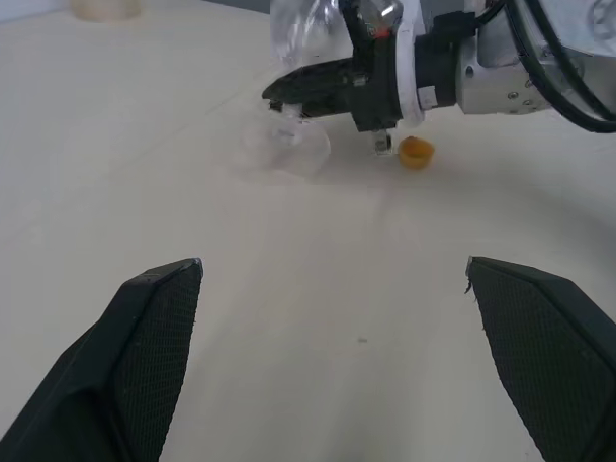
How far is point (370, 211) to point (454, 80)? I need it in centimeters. 10.9 cm
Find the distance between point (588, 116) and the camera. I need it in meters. 0.228 m
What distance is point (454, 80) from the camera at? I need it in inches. 10.4 in
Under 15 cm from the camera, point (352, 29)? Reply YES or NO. NO
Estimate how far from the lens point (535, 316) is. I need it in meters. 0.075 m
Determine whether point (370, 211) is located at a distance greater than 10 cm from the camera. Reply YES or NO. YES
